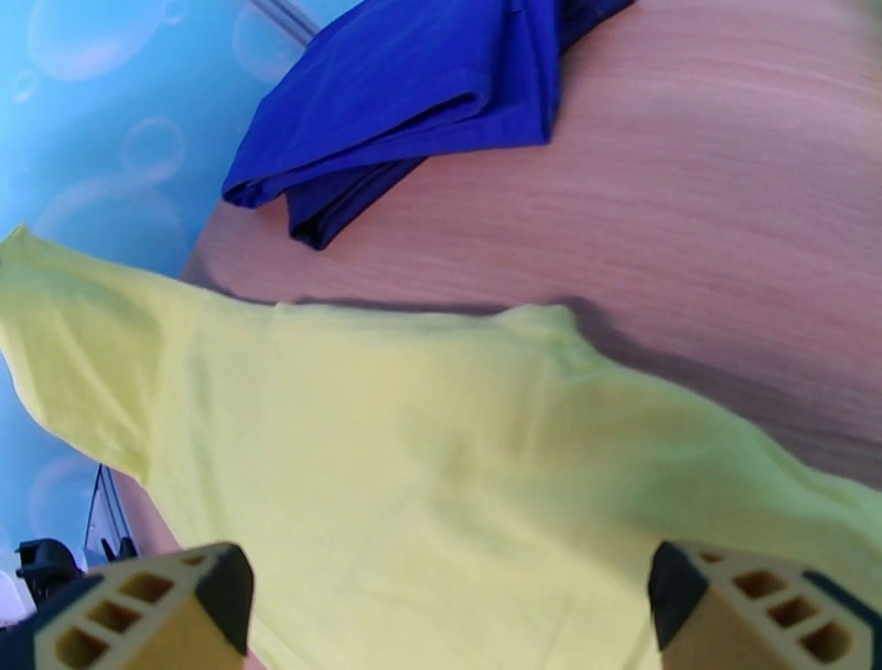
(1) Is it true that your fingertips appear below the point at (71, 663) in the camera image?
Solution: no
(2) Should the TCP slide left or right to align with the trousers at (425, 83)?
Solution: left
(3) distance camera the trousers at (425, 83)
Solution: around 9.4 inches
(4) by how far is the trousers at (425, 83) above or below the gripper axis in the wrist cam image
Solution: 4.4 inches up
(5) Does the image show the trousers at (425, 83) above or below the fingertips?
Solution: above
